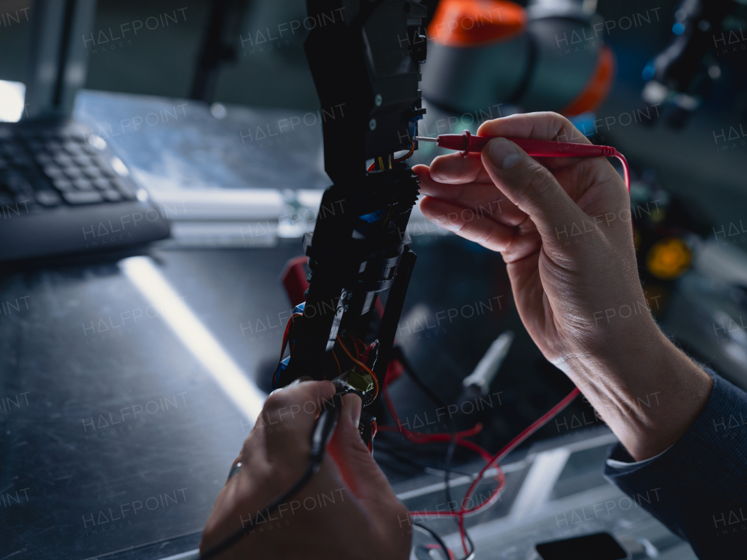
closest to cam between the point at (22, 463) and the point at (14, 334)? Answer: the point at (22, 463)
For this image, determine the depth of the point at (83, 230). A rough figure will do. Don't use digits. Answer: four hundred sixty-nine millimetres
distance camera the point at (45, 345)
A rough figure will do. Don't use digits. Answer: four hundred five millimetres
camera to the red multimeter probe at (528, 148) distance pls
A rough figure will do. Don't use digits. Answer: three hundred sixty-three millimetres
